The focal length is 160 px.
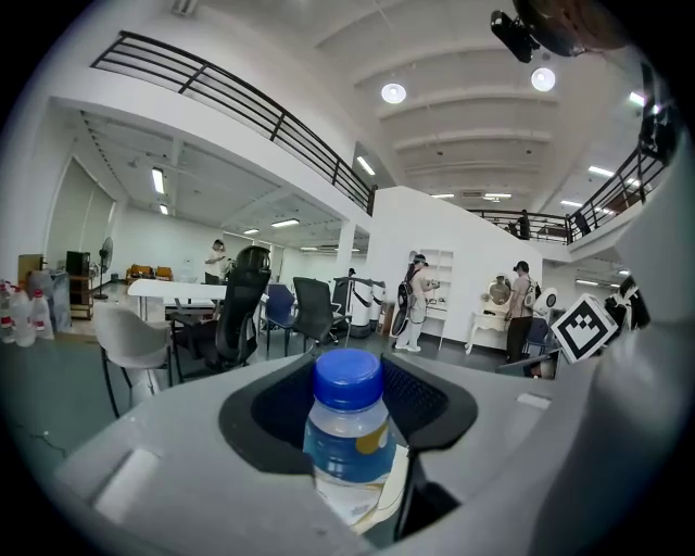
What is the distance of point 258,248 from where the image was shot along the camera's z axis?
1027mm

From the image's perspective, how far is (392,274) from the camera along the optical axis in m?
3.872

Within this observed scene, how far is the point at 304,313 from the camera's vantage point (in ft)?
5.628

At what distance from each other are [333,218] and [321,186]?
1681 millimetres

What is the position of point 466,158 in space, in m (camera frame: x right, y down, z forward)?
(4.635, -4.478, 4.689)

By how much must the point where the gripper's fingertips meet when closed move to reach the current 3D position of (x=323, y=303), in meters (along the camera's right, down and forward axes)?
(-0.224, 0.224, 1.393)

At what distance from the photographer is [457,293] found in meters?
3.009

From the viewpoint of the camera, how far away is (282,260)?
256.27 inches

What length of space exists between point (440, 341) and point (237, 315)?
130.02 inches

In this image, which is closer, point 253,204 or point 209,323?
point 209,323

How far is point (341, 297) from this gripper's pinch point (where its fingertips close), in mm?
2914

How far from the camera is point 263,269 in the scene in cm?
108.6

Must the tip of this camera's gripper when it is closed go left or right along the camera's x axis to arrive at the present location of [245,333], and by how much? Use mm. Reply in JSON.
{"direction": "left", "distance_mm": 719}

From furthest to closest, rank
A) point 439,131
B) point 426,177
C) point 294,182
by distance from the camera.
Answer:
point 426,177, point 439,131, point 294,182

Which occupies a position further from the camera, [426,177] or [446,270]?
[426,177]

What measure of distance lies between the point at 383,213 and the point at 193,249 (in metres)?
6.272

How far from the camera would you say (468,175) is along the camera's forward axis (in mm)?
5550

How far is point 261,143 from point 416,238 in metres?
3.541

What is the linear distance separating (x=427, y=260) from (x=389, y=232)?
1.218m

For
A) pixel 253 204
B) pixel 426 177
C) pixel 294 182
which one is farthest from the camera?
pixel 426 177

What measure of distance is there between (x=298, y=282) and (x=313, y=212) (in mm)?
3041

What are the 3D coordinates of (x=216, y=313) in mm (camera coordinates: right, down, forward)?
(-1445, 442, 1527)

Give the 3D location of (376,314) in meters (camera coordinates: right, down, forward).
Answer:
(0.649, 0.879, 3.452)

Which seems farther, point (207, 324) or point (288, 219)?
point (288, 219)

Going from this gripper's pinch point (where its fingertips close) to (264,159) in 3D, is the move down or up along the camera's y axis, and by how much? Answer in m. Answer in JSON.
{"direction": "up", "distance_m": 1.667}

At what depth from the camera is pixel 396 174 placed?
229.26 inches

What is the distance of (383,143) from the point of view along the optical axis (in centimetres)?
473.3
